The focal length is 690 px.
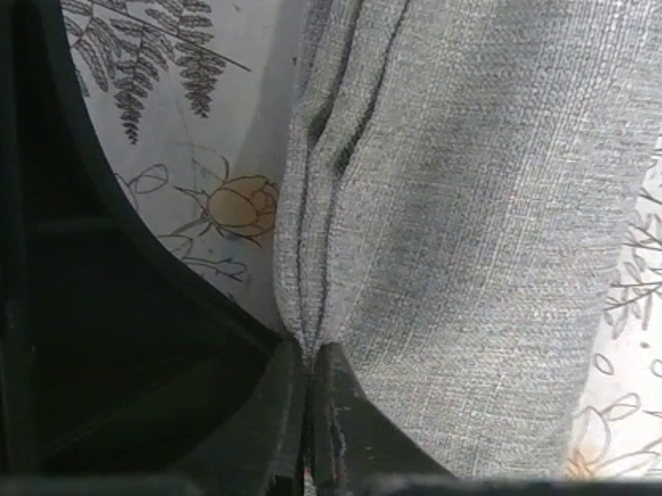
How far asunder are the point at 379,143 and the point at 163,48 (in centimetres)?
6.1

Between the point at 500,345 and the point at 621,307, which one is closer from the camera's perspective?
the point at 500,345

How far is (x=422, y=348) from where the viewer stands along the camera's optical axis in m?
0.15

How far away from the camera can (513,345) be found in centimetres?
15.7

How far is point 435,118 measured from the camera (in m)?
0.15

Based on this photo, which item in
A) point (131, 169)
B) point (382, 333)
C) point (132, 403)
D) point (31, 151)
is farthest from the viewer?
point (131, 169)

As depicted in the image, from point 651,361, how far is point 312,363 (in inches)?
4.17

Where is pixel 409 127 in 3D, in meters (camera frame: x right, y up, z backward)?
(0.017, 0.026, -0.150)

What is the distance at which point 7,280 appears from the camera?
93mm

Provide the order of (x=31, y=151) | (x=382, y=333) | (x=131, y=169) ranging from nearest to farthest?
1. (x=31, y=151)
2. (x=382, y=333)
3. (x=131, y=169)

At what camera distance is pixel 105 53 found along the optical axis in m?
0.17

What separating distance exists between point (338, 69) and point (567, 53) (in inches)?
1.85

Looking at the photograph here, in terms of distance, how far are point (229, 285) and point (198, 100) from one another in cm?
4.8

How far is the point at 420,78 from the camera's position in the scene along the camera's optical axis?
149mm

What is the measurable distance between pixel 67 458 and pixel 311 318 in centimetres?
5.7

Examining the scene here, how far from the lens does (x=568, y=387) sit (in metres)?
0.16

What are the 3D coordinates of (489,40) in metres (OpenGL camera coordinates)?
(0.033, 0.043, -0.145)

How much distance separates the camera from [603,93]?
14.2 cm

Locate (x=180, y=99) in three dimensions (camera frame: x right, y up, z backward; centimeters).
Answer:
(-3.8, 3.7, -17.2)

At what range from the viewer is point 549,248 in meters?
0.15

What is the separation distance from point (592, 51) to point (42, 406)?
4.88 inches

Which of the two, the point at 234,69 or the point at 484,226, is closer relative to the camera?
the point at 484,226
